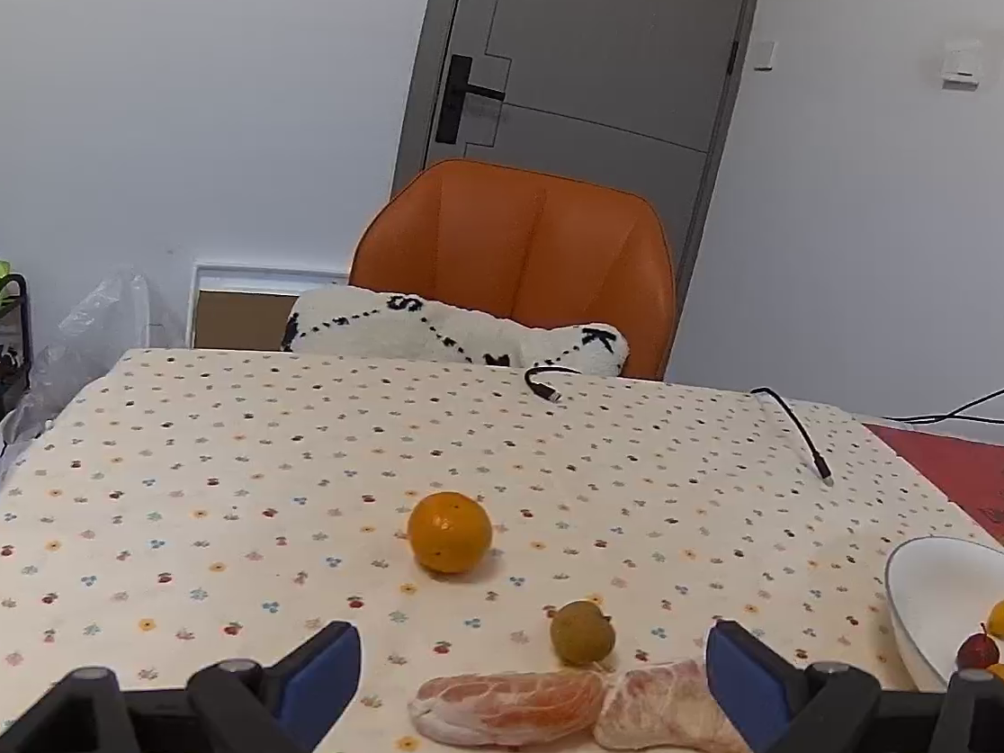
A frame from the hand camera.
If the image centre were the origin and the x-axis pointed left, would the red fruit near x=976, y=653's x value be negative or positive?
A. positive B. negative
B

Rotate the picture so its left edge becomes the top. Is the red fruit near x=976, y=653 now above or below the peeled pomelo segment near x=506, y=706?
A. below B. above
A

